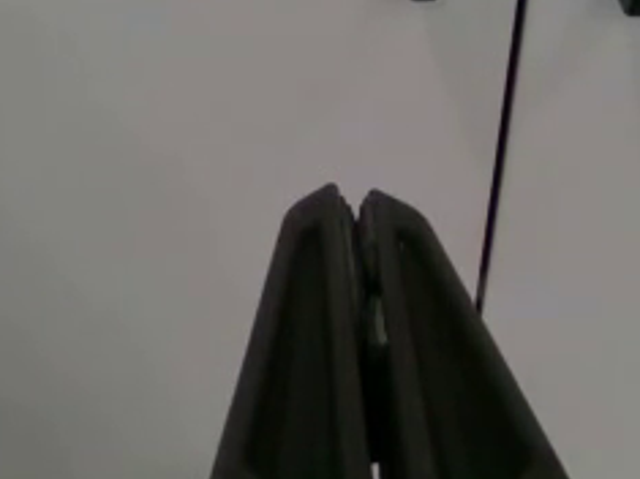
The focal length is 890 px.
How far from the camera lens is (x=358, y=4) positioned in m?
0.362

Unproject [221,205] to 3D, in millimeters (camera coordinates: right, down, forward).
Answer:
(-48, -16, 433)

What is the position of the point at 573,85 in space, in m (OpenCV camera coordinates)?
(0.103, -0.062, 0.365)

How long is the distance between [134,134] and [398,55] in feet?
0.420

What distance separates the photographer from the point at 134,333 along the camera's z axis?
0.497 m

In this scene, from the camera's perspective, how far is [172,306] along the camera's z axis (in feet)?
1.579

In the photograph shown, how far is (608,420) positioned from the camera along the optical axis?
49.4cm

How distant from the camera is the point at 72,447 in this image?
574 mm

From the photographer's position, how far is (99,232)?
452 mm

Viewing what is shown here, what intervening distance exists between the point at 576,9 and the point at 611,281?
0.145 meters

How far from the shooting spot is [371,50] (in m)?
0.374

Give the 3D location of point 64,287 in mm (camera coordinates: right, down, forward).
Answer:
(-140, 27, 479)

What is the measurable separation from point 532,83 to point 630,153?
55mm

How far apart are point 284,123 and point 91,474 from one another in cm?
31.6

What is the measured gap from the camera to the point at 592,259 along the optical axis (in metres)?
0.423

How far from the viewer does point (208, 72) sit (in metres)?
0.387
